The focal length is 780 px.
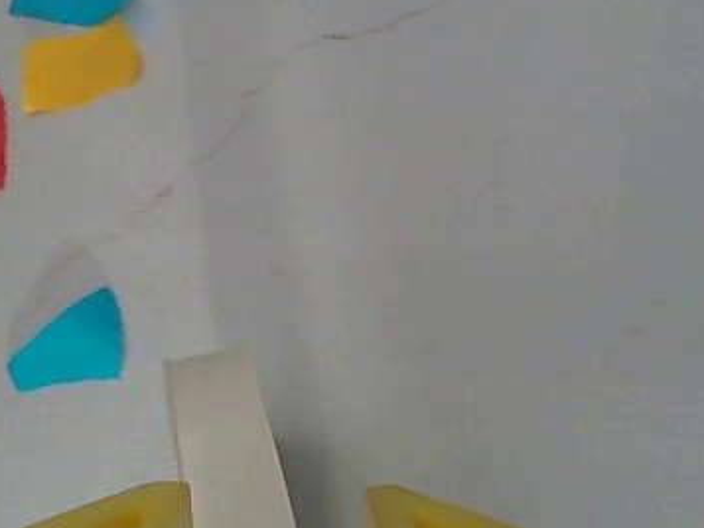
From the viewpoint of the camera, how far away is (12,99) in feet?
1.108

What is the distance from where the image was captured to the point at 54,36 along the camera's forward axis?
1.142ft

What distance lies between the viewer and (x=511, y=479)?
0.248m

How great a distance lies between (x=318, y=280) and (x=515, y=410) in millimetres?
81

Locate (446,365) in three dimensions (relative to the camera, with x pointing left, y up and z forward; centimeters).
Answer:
(-3.1, -3.4, 26.5)

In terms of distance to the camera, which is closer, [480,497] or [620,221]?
[480,497]

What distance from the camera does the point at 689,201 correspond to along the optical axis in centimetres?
27.4

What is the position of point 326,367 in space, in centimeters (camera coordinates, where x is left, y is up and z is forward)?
(0.9, -3.6, 27.0)

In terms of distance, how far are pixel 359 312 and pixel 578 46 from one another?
0.437 feet

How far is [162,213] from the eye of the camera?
303 millimetres

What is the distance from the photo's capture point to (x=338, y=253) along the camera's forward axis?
0.286m

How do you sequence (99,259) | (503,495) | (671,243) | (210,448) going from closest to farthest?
(210,448)
(503,495)
(671,243)
(99,259)

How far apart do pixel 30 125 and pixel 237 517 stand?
24.3 centimetres

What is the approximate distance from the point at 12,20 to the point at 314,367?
0.232 meters

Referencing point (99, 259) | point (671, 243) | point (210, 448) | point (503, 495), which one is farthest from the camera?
point (99, 259)

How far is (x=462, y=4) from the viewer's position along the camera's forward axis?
319 mm

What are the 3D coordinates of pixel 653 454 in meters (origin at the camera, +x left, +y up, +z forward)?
(-0.090, -0.057, 0.246)

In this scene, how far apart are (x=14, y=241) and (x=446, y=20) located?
0.654 feet

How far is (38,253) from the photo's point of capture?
0.305m

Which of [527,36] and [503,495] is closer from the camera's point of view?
[503,495]

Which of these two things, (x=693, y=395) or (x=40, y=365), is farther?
(x=40, y=365)

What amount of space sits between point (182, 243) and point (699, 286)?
181 mm

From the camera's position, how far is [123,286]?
0.964ft
